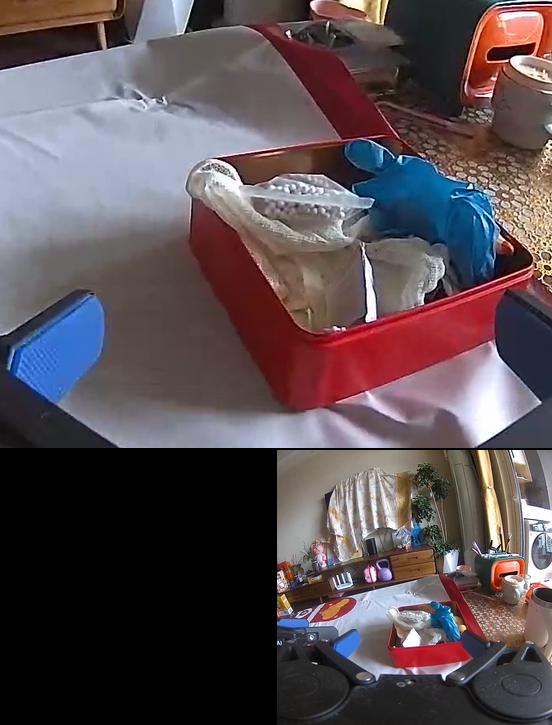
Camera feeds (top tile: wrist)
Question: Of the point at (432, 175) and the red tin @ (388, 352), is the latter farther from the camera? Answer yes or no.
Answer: No.

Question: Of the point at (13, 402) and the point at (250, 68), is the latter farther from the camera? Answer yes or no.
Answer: Yes.

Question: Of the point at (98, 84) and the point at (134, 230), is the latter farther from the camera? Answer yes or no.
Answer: No.

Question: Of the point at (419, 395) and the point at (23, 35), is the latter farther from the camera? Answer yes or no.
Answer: Yes.

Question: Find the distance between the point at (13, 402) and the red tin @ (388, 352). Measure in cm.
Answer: 28.5 centimetres.

